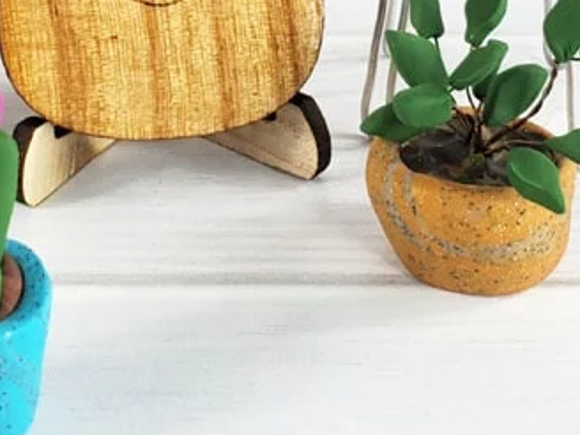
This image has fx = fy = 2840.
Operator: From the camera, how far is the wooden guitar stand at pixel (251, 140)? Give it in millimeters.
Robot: 408 mm
